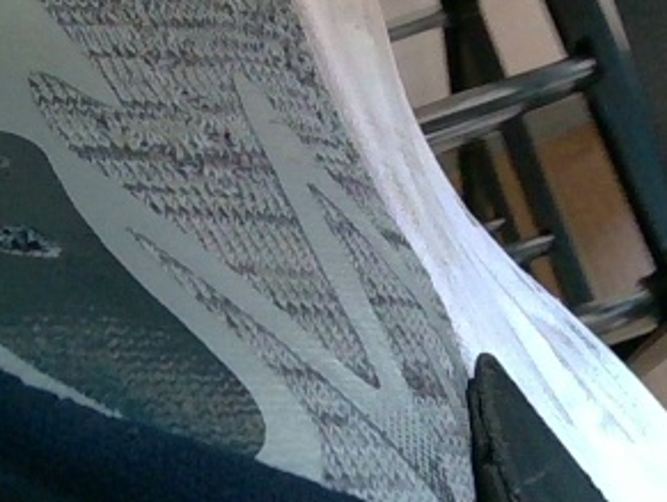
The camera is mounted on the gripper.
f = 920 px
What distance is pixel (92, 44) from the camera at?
Approx. 9.5 cm.
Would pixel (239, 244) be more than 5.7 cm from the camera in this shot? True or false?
True.
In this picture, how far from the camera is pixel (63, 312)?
Approx. 6.8 cm.
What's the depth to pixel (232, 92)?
Approx. 9.8 cm.
